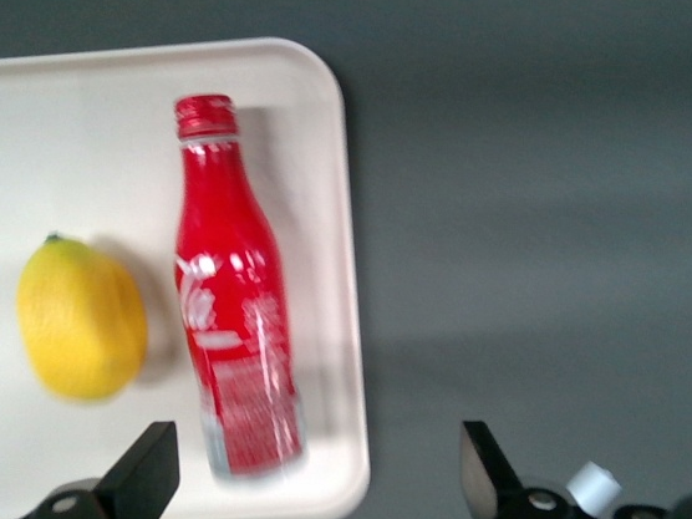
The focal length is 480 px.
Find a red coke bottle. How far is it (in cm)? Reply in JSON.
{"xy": [229, 276], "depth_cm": 20.9}
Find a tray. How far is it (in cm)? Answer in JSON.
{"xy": [60, 143], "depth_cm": 25.4}
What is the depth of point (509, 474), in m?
0.108
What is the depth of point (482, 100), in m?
0.255
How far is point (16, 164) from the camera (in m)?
0.255
